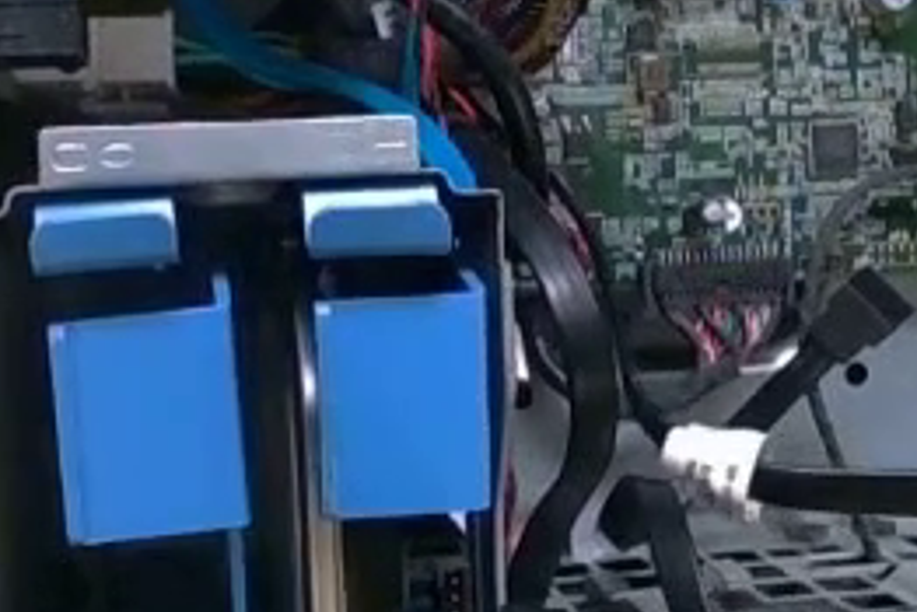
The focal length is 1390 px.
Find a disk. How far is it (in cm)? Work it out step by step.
Location: (400, 386)
Edge pixels: (400, 300), (414, 513)
Size in pixels = sqrt((414 - 400)^2 + (513 - 300)^2) = 213 px
Physical size: about 2.5 cm
Distance = focal length * physical size / size in pixels = 1390 * 2.5 / 213 = 16.3 cm
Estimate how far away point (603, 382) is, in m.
0.197
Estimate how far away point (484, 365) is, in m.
0.164
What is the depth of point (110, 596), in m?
0.301
